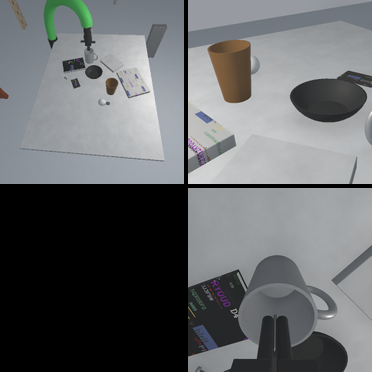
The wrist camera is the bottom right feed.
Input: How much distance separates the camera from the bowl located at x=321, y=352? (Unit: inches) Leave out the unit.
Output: 11.5
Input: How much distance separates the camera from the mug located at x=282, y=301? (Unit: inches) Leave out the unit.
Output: 9.1
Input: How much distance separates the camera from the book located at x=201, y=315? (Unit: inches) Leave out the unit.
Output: 9.3
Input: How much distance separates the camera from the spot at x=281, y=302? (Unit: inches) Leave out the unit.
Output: 9.0
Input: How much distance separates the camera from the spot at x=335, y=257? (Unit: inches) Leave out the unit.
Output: 8.8
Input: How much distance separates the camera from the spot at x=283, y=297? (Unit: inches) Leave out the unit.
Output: 9.5
